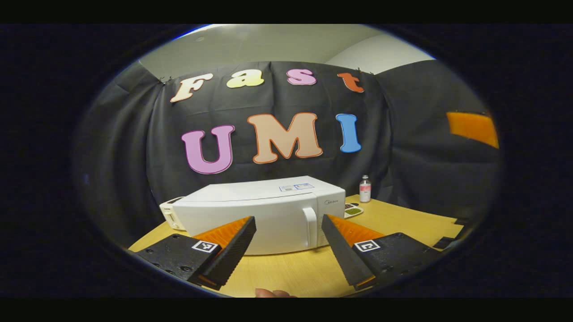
Can you tell how far the white appliance near (x=172, y=213) is from the camera? Reply in plain English.
Answer:
I'd estimate 40.4 cm.
Would you say the white microwave near (x=268, y=210) or the small bottle near (x=365, y=188) is farther from the camera? Reply in plain English.
Answer:
The farther one is the small bottle.
Does the gap between the lens and pixel (x=402, y=133) exceed 150 cm? Answer yes or no.
Answer:
No.
Pixel (x=309, y=57) and pixel (x=187, y=85): which of them is farther from the lens? Reply in plain English.
Answer:
Pixel (x=309, y=57) is the farther one.
Estimate the distance between the camera and pixel (x=198, y=85). Reply in plain English.
Answer:
It's 60.8 cm away.
